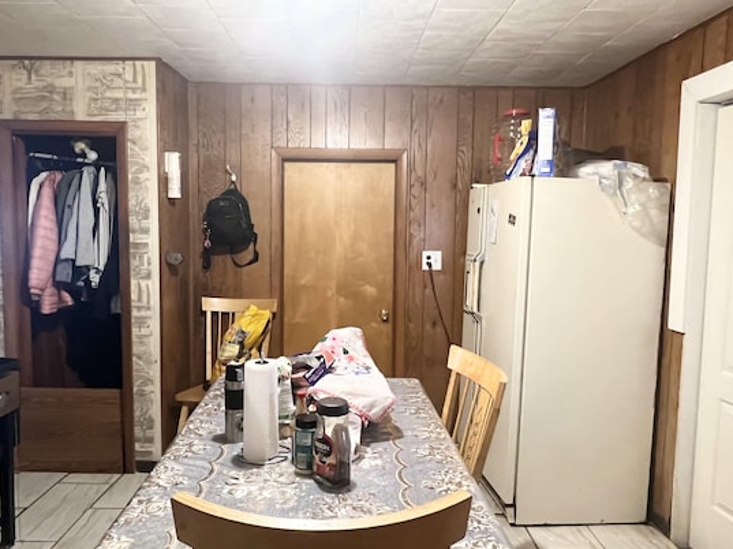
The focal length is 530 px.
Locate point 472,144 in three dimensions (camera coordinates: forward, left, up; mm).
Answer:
(3431, -681, 837)

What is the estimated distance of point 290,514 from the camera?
3.99 ft

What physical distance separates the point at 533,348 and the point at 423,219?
1.21 m

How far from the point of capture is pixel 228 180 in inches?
133

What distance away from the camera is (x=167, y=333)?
3.06m

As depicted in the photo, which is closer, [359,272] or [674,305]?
[674,305]

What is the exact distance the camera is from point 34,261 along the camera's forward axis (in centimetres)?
291

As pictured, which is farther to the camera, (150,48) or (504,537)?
(150,48)

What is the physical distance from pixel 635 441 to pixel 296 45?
8.36ft

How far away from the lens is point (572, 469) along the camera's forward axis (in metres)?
2.64

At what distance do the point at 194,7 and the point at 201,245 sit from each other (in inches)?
62.9

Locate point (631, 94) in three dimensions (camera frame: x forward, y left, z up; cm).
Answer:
(291, -143, 97)

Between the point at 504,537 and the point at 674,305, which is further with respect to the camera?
the point at 674,305

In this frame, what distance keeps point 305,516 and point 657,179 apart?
2.35m

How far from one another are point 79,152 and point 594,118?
3142mm

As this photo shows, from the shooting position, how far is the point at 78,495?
285 cm

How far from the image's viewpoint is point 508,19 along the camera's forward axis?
230cm

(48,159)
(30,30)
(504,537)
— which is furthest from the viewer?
(48,159)

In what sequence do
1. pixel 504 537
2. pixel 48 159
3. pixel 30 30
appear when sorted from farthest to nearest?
pixel 48 159 > pixel 30 30 > pixel 504 537

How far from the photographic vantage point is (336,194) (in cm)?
346

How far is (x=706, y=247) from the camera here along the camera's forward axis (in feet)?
7.87

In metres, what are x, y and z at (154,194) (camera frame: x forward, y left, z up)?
(2.93, 1.17, 0.44)

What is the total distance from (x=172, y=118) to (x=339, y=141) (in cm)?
101
